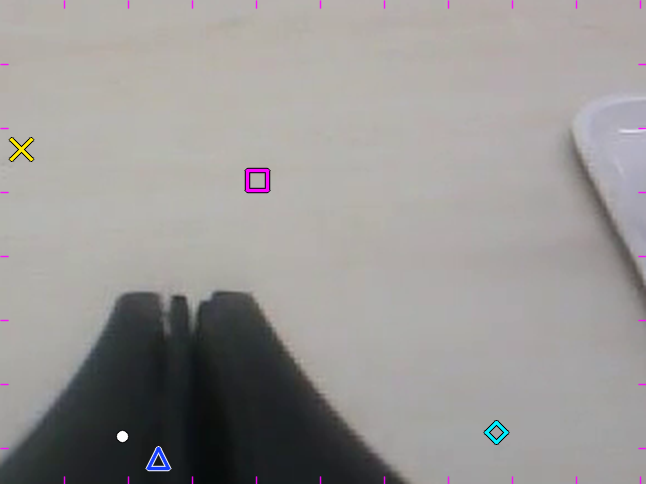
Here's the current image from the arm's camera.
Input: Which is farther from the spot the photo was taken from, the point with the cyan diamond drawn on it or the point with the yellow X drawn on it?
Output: the point with the yellow X drawn on it
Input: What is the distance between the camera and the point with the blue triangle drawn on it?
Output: approx. 8.3 cm
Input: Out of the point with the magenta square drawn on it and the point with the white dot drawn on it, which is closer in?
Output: the point with the white dot drawn on it
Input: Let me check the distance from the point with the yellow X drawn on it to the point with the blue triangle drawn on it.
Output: approx. 43.2 cm
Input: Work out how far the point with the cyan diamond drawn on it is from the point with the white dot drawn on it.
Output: approx. 28.4 cm
